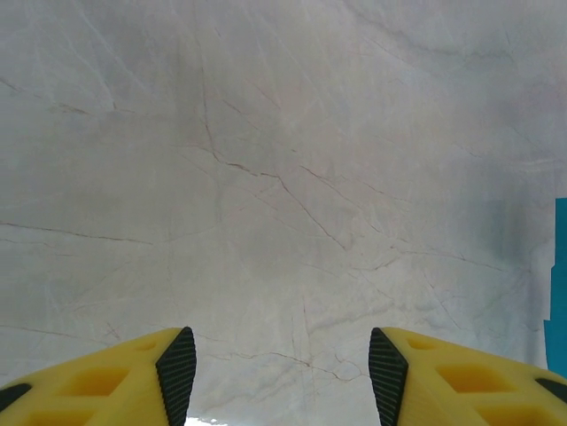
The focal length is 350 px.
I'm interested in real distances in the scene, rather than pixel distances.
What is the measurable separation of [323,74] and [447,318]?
189 mm

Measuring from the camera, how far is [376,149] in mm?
217

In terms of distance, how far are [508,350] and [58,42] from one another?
14.36 inches

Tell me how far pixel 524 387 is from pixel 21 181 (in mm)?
162

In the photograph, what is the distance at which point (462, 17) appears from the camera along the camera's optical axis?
26.3cm

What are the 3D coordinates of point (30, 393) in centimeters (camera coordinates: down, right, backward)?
(3.1, -4.4, -6.1)

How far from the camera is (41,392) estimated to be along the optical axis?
0.198 feet

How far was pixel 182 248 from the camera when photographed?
15.8cm

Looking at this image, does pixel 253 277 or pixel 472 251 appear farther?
pixel 472 251

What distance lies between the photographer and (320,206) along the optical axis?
0.196m

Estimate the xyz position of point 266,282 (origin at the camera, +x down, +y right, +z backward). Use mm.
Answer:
(35, -6, -179)

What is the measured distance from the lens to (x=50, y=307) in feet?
0.438

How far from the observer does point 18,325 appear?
0.422ft

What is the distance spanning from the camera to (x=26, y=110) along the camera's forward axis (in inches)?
5.14

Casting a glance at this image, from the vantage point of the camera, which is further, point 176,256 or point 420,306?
point 420,306

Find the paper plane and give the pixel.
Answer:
[560,284]

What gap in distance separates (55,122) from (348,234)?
0.155 meters

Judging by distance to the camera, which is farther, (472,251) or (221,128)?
(472,251)
